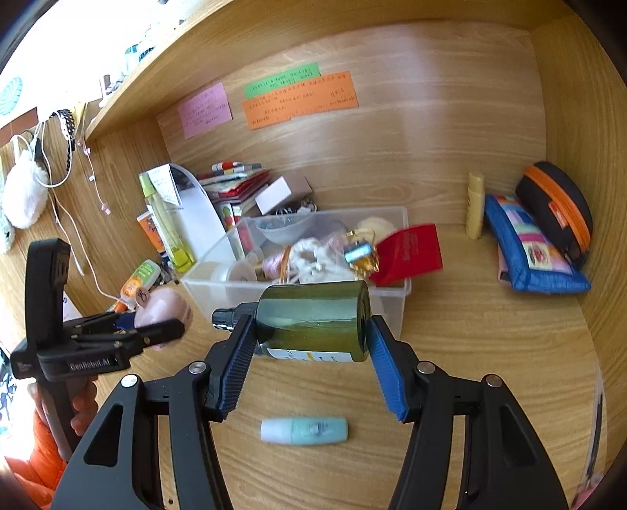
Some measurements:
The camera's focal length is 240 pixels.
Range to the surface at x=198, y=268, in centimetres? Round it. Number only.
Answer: 29
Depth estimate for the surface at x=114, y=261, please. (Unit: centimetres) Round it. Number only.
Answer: 39
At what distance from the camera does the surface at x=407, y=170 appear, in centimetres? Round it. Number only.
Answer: 35
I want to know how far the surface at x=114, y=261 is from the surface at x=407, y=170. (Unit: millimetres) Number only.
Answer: 592
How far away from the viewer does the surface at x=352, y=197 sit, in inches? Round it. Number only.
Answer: 16
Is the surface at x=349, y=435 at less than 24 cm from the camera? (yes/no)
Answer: Yes.
